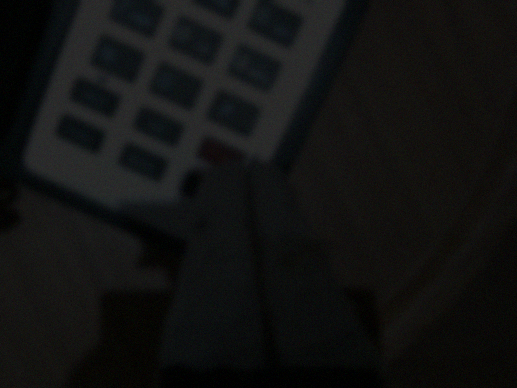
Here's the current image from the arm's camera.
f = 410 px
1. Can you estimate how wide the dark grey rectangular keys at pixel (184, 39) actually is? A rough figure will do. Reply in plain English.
It measures about 0.01m.
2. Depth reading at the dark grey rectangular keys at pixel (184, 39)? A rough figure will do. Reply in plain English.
Close to 0.13m.
